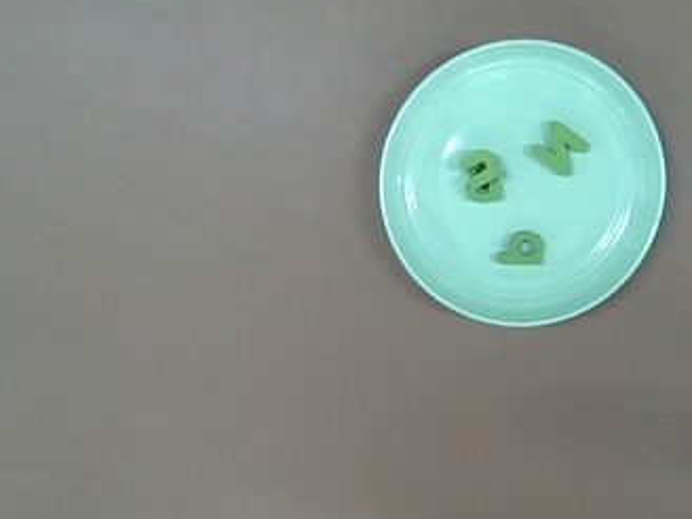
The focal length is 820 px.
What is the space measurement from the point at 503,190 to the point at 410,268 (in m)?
0.088

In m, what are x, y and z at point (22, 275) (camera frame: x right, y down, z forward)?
(-0.248, 0.013, 0.659)

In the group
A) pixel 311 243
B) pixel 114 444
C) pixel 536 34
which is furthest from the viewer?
pixel 114 444

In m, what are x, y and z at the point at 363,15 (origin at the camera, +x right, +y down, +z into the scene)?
(0.014, -0.174, 0.595)

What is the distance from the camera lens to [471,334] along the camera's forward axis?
61.1 centimetres

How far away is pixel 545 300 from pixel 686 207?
12.3cm

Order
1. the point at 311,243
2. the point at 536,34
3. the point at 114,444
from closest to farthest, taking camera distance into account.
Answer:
1. the point at 536,34
2. the point at 311,243
3. the point at 114,444

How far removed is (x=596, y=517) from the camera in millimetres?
614

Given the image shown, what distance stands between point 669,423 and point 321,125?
1.129 ft

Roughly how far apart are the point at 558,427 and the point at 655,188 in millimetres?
194

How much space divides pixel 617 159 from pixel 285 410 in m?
0.313

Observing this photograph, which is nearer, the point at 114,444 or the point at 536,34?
the point at 536,34

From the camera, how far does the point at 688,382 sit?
0.590m

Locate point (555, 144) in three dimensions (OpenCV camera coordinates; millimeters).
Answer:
(150, -82, 575)

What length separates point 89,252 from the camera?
0.648 m

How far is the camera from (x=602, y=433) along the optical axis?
605 millimetres

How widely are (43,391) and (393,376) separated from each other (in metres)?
0.279

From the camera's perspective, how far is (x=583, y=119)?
57.2 cm

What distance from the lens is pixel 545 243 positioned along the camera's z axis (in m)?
0.588

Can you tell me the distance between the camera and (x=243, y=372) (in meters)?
0.642

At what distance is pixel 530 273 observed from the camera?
0.591m

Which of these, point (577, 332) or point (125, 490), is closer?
point (577, 332)

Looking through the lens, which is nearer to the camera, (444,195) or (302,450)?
(444,195)
